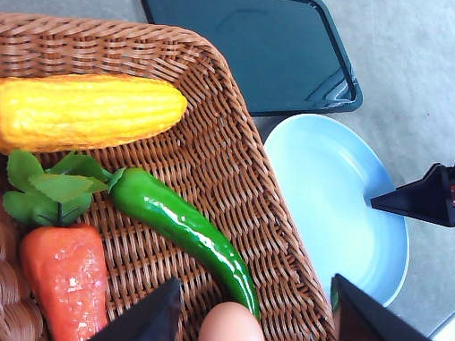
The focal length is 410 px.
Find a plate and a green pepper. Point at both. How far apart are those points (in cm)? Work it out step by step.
Plate: pixel (330, 174), depth ≈ 44.6 cm
Green pepper: pixel (139, 193), depth ≈ 26.2 cm
Gap in the image plane ≈ 15.6 cm
Depth gap = 44.6 − 26.2 = 18.4 cm
Distance = √(gap in the image plane² + depth gap²) = √(15.6² + 18.4²) = 24.1 cm
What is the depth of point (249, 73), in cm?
41.9
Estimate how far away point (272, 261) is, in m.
0.305
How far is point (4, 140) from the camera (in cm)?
21.9
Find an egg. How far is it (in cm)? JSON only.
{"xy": [230, 336], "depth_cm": 25.8}
